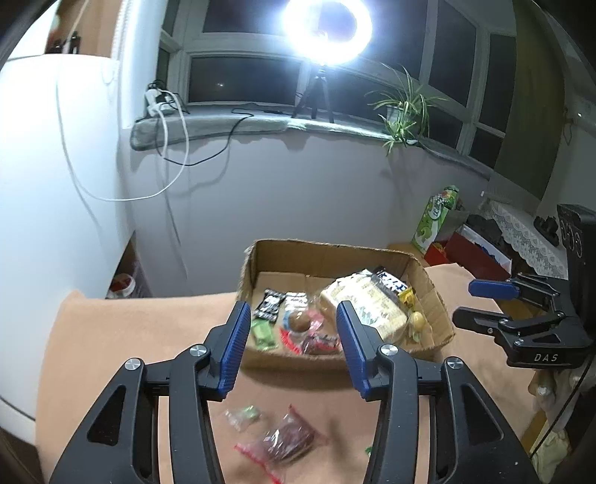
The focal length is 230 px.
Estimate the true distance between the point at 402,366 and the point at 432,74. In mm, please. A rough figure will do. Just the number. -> 2003
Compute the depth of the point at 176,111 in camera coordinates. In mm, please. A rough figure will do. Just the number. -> 498
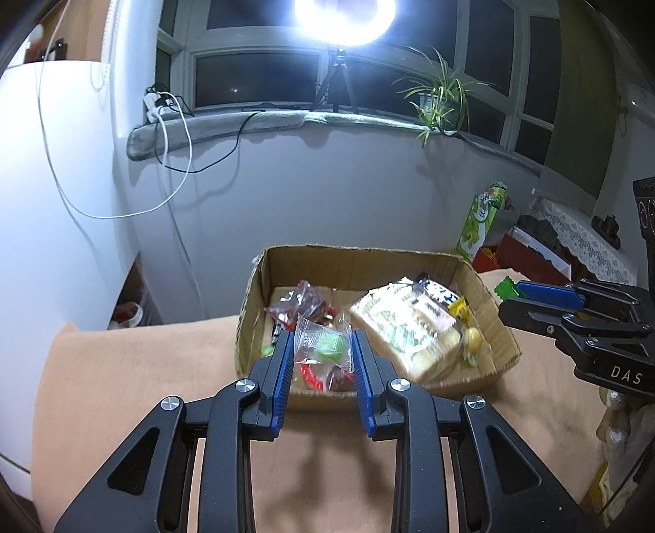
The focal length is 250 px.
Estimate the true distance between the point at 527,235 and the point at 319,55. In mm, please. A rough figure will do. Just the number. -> 1297
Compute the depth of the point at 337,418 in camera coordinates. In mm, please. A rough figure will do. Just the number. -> 196
